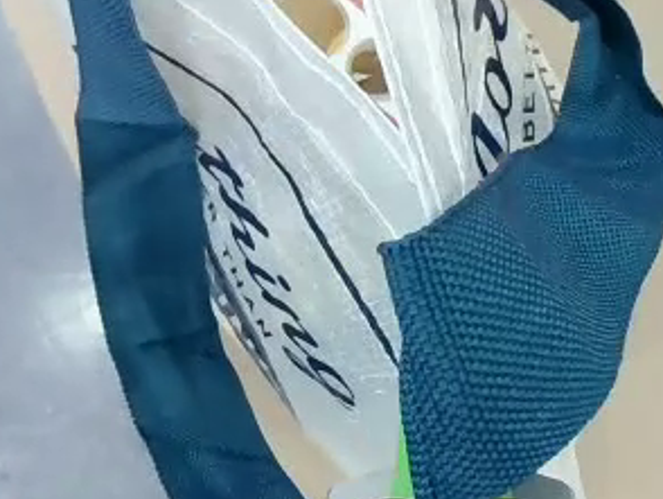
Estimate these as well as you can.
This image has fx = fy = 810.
Along the camera's viewing axis, point column 425, row 287 is 119 millimeters out.
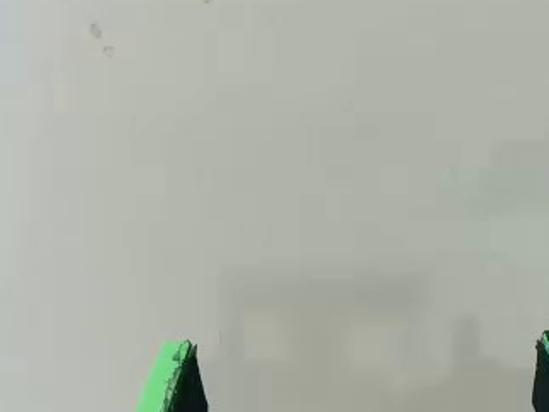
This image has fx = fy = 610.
Along the camera's viewing axis, point column 366, row 290 is 252 millimeters out.
